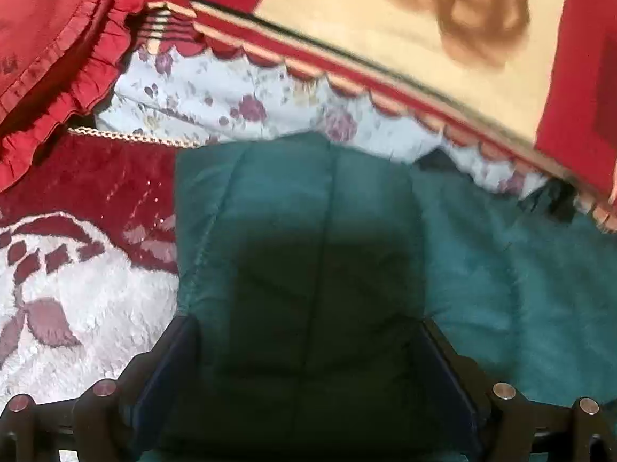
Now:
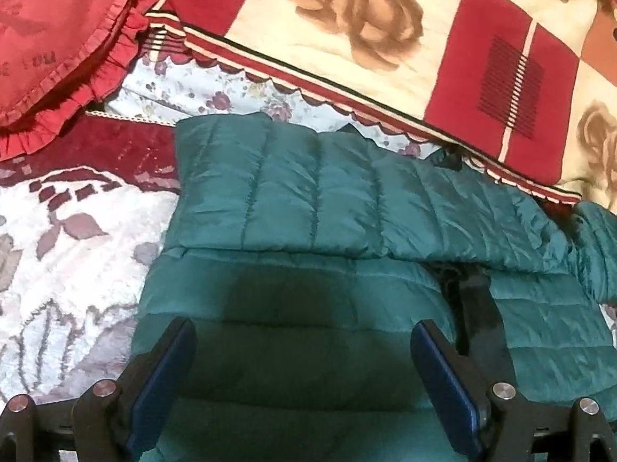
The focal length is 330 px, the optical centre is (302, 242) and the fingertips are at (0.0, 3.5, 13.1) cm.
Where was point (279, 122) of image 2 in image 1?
[337, 146]
